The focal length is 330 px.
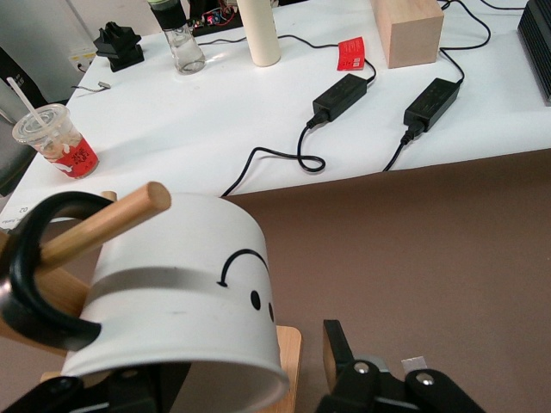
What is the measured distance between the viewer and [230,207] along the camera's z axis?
0.165m

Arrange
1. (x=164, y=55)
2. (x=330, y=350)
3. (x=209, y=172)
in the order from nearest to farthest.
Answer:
(x=330, y=350) → (x=209, y=172) → (x=164, y=55)

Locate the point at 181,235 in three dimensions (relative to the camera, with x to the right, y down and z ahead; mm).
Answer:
(-41, 11, 142)

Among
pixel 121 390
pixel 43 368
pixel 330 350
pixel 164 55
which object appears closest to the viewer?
pixel 121 390

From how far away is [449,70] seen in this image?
2.108 ft

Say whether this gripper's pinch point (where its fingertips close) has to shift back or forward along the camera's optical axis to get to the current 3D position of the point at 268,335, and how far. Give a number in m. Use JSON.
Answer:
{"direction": "back", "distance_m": 0.024}

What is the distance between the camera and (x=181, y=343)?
11.5 centimetres

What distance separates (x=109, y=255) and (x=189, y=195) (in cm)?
4.3

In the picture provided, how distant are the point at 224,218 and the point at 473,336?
336 millimetres

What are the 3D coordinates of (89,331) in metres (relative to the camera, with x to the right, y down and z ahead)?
(-0.064, 0.041, 0.113)

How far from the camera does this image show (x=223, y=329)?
0.410ft

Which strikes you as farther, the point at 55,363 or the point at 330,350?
the point at 55,363

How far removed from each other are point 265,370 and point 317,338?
273 mm

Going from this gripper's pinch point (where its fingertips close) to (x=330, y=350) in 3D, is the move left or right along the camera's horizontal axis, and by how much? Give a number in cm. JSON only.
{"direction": "right", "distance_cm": 3.1}

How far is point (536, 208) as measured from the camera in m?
0.431

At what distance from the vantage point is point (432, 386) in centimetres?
9.9

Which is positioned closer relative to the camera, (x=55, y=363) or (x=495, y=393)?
(x=495, y=393)

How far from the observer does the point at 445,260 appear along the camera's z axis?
41.2 cm

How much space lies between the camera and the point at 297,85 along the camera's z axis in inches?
27.63

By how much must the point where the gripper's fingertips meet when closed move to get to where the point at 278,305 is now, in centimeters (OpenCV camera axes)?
(1.1, 5.8, 25.4)

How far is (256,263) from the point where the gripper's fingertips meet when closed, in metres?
0.038

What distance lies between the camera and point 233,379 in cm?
17.8

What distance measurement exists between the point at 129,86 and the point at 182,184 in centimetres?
41.0

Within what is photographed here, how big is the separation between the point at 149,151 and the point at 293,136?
28.7 cm

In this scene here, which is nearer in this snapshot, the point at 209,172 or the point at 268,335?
the point at 268,335

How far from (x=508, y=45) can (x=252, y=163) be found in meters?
0.560

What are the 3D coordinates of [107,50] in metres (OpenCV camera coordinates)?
(-0.447, -0.419, 0.865)
